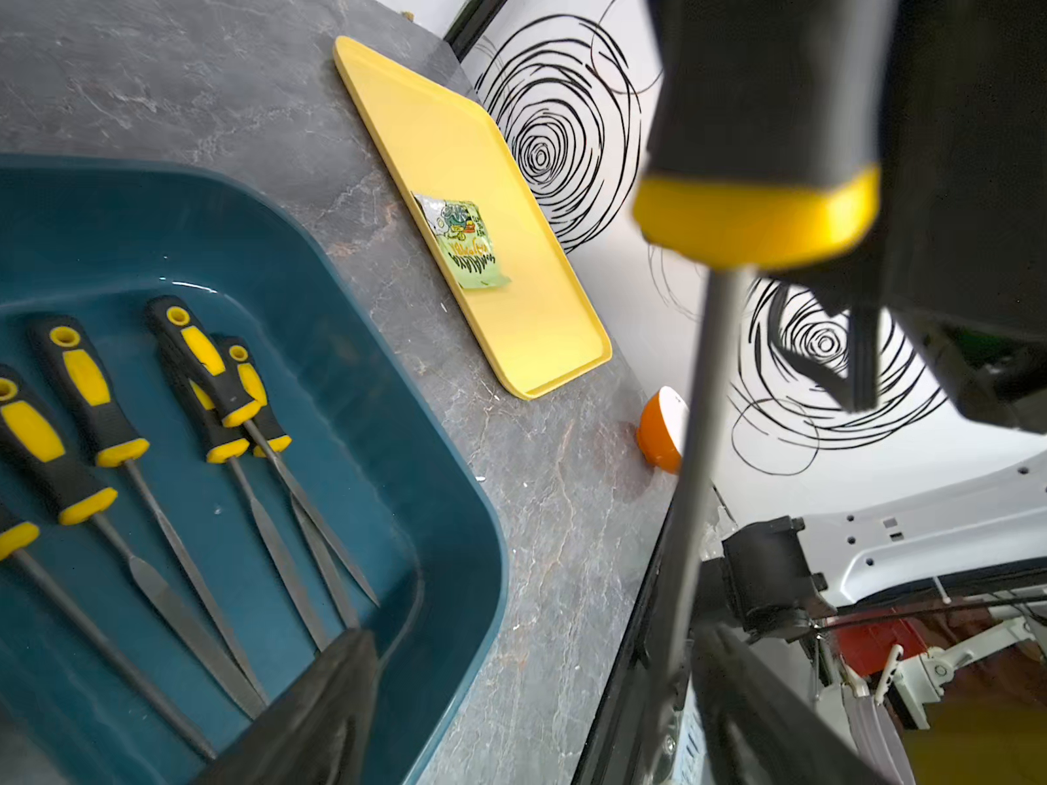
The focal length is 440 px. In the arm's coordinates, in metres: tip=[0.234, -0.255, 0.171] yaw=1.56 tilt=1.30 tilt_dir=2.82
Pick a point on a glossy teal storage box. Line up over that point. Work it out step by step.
Glossy teal storage box: at (33, 235)
Where the gripper would land: (245, 713)
Offset right in the picture ≈ -0.140 m
Offset up in the picture ≈ 0.130 m
Picture right, in the arm's axes = (cos(yaw), sin(yaw)) = (cos(1.56), sin(1.56)) = (0.011, 1.000)
Picture up, in the arm's axes = (-sin(yaw), cos(yaw)) = (-1.000, 0.011)
Move = offset right × picture right + offset up × picture up = -0.140 × (0.011, 1.000) + 0.130 × (-1.000, 0.011) = (-0.132, -0.139) m
Target = tip + move = (0.234, -0.255) + (-0.132, -0.139) = (0.102, -0.394) m
Distance to move = √((-0.132)² + (-0.139)²) = 0.192 m
Lined up to begin with (within 0.02 m)? 0.192 ≥ 0.02, so no
